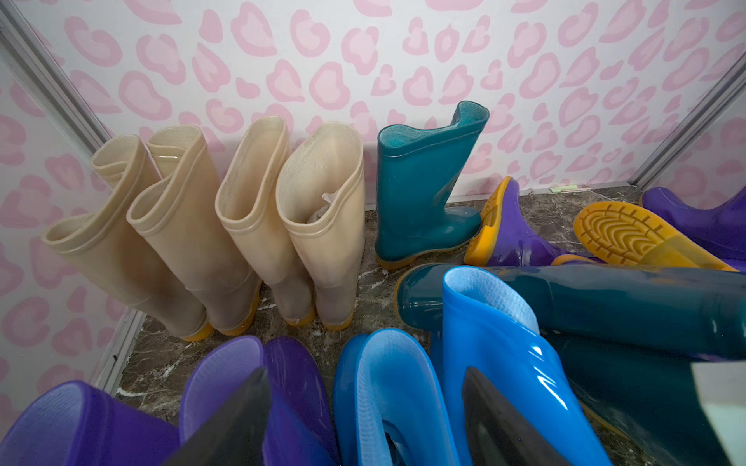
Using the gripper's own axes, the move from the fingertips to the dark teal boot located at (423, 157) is 2.9 inches to the right, 0.8 inches up and 10.3 inches forward.
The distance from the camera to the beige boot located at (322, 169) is 13.2 inches.
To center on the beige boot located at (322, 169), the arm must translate left.
